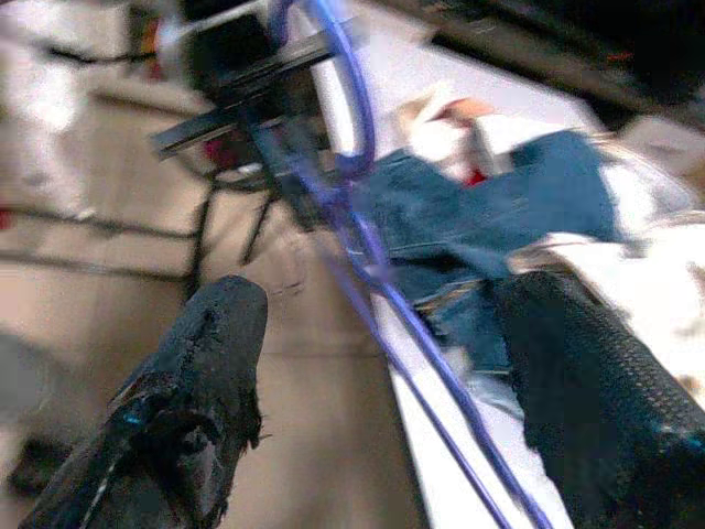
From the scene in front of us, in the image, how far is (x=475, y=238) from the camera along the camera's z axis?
44.7 cm

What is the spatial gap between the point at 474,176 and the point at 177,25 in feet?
1.43

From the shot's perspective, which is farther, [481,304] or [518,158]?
[518,158]

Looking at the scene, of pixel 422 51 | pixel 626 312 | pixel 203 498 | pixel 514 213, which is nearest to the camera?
pixel 203 498

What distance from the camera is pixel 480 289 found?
1.301 feet

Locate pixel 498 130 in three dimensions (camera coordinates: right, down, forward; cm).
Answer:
(17.2, -15.0, 52.0)

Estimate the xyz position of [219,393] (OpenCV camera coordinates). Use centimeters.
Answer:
(-2.0, 2.0, 6.9)

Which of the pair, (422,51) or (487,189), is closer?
(487,189)

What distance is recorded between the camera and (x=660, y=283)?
0.35 meters

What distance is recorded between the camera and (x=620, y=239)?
49.2 cm

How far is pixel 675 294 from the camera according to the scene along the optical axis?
0.35 m

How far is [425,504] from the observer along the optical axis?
0.32 m

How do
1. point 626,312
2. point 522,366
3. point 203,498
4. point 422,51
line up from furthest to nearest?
point 422,51 > point 626,312 > point 522,366 > point 203,498

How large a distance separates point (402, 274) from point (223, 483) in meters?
0.35

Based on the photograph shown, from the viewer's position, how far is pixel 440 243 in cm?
39.5

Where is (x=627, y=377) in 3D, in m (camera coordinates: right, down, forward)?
(0.039, 0.016, 0.063)

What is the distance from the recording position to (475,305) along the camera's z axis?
390mm

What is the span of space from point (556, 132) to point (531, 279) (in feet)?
1.58

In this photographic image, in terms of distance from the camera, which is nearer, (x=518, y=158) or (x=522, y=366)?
(x=522, y=366)

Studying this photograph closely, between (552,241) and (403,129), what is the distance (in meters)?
0.31

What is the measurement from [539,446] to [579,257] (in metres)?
0.33

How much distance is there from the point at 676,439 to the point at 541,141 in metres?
0.50

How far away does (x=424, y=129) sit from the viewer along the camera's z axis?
580 mm
